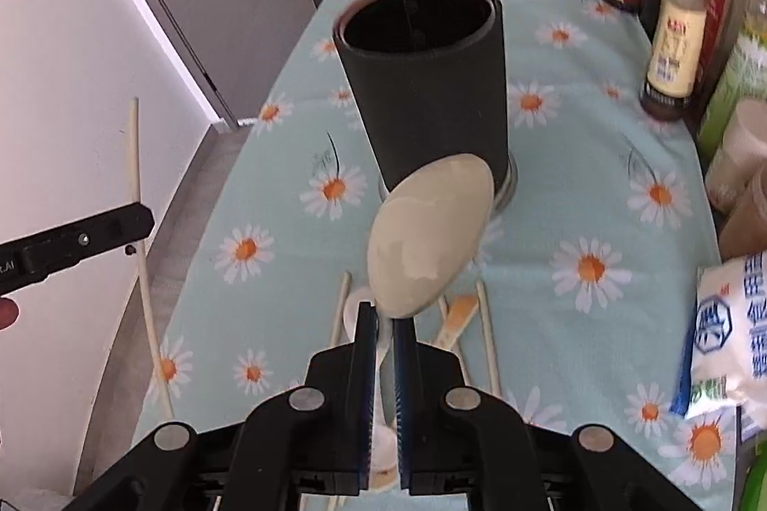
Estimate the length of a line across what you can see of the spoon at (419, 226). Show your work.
True span ≈ 2.8 cm
Endpoints: (386, 197), (466, 266)
Span in the image = √((466 − 386)² + (266 − 197)²) = 106 px
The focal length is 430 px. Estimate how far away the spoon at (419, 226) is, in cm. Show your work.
Depth = focal length × true span ÷ span in the image = 430 × 2.8 ÷ 106 = 11.4 cm
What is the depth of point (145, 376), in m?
1.278
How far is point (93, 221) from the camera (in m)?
0.168
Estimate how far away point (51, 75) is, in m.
1.042
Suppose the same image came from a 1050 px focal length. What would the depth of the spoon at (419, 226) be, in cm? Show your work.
Depth = focal length × true span ÷ span in the image = 1050 × 2.8 ÷ 106 = 27.7 cm
